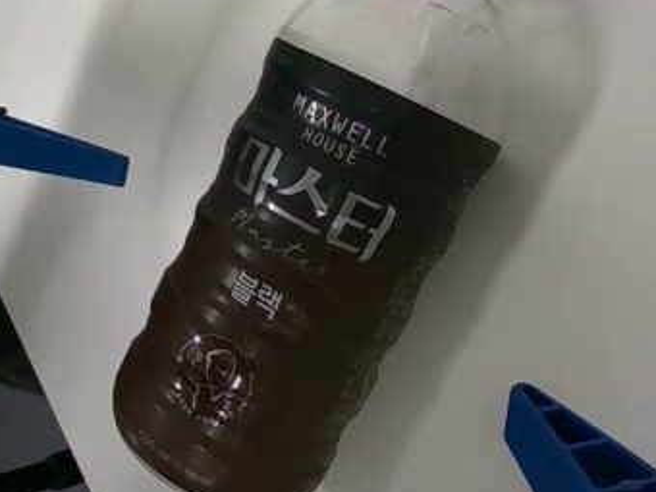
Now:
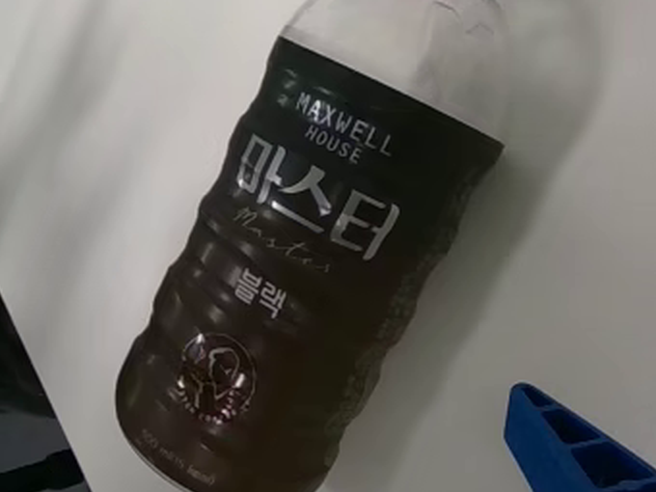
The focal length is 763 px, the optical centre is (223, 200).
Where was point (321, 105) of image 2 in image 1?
[317, 106]
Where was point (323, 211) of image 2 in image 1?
[319, 212]
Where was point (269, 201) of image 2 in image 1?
[265, 203]
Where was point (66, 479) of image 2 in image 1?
[66, 480]
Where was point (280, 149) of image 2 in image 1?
[277, 150]
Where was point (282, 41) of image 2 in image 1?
[278, 42]
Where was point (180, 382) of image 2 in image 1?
[177, 384]
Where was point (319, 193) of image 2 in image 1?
[315, 195]
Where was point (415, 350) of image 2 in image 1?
[413, 351]
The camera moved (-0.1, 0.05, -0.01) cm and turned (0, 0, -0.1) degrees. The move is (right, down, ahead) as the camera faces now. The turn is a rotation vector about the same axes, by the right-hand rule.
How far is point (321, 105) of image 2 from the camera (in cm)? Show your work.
In image 1: (317, 106)
Lens distortion: small
With the camera's turn undone = (317, 106) rotated by (0, 0, 0.1) degrees = (317, 106)
Disparity in x = 317 - 321 = -4 px, too small to triangulate
Depth: about 18.9 cm
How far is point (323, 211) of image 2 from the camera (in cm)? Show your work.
In image 1: (319, 212)
Lens distortion: small
With the camera's turn undone = (319, 212) rotated by (0, 0, 0.1) degrees = (319, 212)
Disparity in x = 319 - 323 = -4 px, too small to triangulate
Depth: about 18.7 cm
